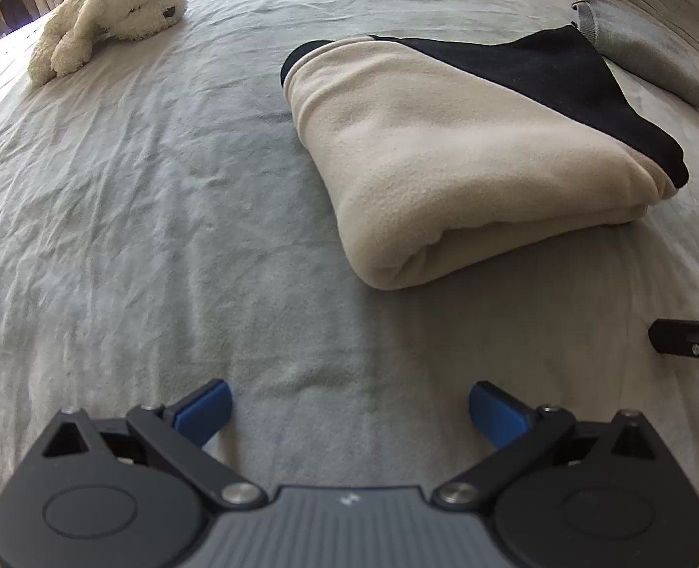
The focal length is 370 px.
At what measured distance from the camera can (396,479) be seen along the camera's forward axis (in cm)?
11.8

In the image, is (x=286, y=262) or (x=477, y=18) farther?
(x=477, y=18)

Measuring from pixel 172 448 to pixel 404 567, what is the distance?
0.056m

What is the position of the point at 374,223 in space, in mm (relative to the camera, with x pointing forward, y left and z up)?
(122, -8, 20)

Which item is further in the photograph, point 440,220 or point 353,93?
point 353,93

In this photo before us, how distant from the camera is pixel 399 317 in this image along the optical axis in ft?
0.495

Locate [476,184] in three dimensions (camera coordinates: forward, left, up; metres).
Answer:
(0.116, -0.042, 0.033)

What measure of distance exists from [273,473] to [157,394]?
0.058 m

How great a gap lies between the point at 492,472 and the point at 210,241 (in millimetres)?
154

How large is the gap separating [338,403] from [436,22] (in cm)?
37.2

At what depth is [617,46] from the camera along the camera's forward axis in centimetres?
27.5

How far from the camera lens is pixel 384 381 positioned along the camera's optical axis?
137 mm

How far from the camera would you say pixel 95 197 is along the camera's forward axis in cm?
19.4

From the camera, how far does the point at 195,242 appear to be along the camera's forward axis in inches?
6.66

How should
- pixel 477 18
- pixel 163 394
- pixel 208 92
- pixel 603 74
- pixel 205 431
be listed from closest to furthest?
pixel 205 431
pixel 163 394
pixel 603 74
pixel 208 92
pixel 477 18

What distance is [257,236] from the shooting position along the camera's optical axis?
0.170m

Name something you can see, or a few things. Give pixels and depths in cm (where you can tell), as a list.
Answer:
- folded grey garment (646, 62)
- white plush dog (105, 13)
- grey bed cover (155, 195): 18.9 cm

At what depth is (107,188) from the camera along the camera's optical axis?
19.7cm
